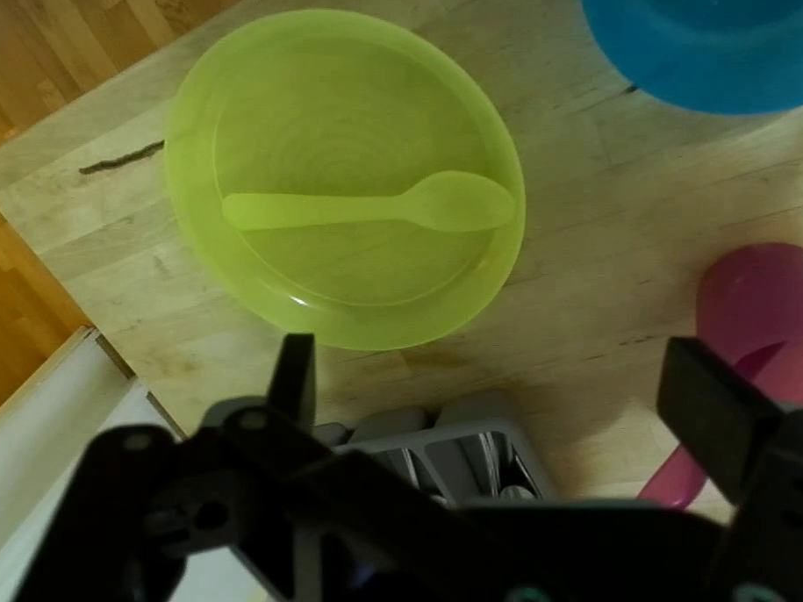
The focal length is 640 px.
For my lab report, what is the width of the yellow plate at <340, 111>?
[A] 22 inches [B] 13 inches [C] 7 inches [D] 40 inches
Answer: C
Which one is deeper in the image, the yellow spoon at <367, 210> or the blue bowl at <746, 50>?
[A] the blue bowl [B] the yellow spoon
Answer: B
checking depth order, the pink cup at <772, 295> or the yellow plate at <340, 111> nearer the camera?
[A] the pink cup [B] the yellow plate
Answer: A
